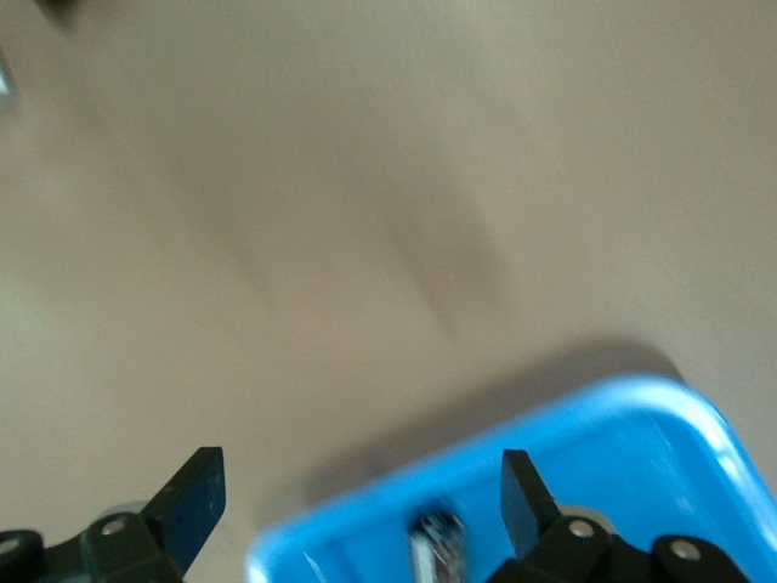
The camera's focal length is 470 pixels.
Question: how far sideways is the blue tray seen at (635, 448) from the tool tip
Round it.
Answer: 13cm to the right

